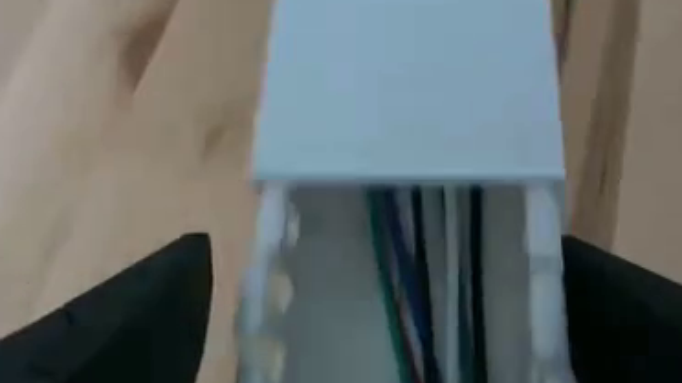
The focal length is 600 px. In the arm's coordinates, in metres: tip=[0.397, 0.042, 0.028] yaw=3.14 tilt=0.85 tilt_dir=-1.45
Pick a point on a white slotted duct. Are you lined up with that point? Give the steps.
White slotted duct: at (404, 103)
Spot straight below the gripper: (393, 303)
Error right in the image ≈ 0.006 m
Error up in the image ≈ 0.023 m
Image right, in the arm's axes = (cos(yaw), sin(yaw)) = (cos(3.14), sin(3.14)) = (-1.000, 0.002)
Image up, in the arm's axes = (-sin(yaw), cos(yaw)) = (-0.002, -1.000)
Move = error right * image right + error up * image up = 0.006 * (-1.000, 0.002) + 0.023 * (-0.002, -1.000) = (-0.006, -0.023) m
Target = tip + move = (0.397, 0.042) + (-0.006, -0.023) = (0.391, 0.019) m
Length of the move = sqrt((-0.006)^2 + (-0.023)^2) = 0.024 m
Lined up (within 0.02 m)? 0.024 >= 0.02, so no
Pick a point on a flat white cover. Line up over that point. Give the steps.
Flat white cover: at (409, 11)
Spot straight below the gripper: (393, 303)
Error right in the image ≈ 0.008 m
Error up in the image ≈ 0.042 m
Image right, in the arm's axes = (cos(yaw), sin(yaw)) = (cos(3.14), sin(3.14)) = (-1.000, 0.002)
Image up, in the arm's axes = (-sin(yaw), cos(yaw)) = (-0.002, -1.000)
Move = error right * image right + error up * image up = 0.008 * (-1.000, 0.002) + 0.042 * (-0.002, -1.000) = (-0.008, -0.042) m
Target = tip + move = (0.397, 0.042) + (-0.008, -0.042) = (0.389, 0.000) m
Length of the move = sqrt((-0.008)^2 + (-0.042)^2) = 0.043 m
Lined up already (within 0.02 m)? 0.043 >= 0.02, so no
